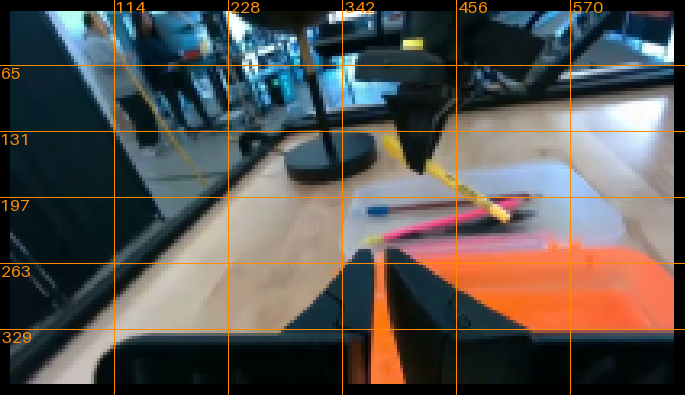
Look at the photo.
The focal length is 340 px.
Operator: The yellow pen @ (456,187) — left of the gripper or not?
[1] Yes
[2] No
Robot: 2
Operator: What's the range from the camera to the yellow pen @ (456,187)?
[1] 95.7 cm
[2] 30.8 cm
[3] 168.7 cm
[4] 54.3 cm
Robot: 2
